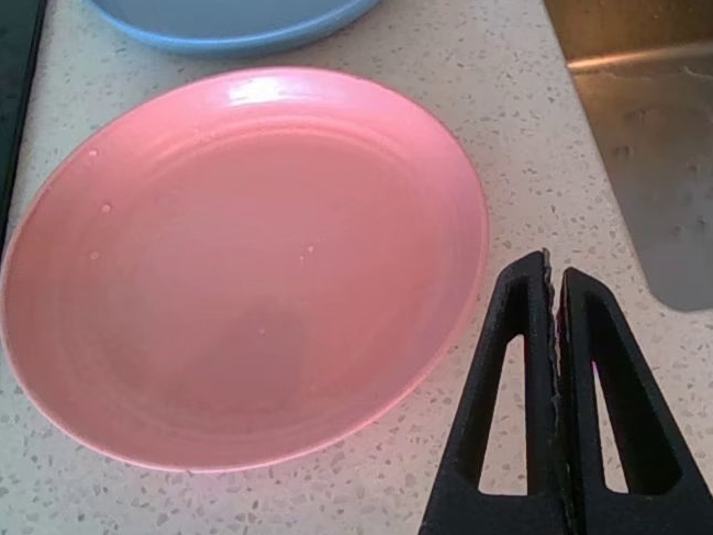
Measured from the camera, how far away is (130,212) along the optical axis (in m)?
0.352

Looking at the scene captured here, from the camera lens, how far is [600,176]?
1.103ft

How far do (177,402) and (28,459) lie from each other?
0.061m

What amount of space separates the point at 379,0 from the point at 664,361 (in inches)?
9.68

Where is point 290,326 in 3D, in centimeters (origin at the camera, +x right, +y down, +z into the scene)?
(-2.6, 2.5, 31.0)

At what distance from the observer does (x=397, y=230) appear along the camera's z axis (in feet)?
1.063

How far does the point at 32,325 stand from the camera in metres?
0.311

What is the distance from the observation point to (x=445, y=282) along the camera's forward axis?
0.973 ft

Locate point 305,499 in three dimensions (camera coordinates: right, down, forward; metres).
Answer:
(-0.018, 0.087, 0.271)

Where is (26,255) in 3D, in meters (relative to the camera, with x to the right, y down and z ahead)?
(-0.134, -0.004, 0.326)

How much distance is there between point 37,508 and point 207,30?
0.264m

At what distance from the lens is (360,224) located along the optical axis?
33.0 cm

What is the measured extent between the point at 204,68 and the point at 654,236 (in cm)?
37.7

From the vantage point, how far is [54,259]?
1.086 ft

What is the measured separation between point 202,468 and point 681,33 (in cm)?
63.3

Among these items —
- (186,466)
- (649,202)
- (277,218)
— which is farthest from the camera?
(649,202)

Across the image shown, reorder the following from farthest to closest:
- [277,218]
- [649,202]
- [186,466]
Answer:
[649,202] > [277,218] > [186,466]

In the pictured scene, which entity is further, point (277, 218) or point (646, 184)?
point (646, 184)

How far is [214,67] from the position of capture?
0.408 m

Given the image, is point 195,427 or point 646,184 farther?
point 646,184

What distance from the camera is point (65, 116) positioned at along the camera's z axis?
40.3cm

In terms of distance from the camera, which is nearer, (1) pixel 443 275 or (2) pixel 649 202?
(1) pixel 443 275

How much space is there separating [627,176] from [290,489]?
469 mm
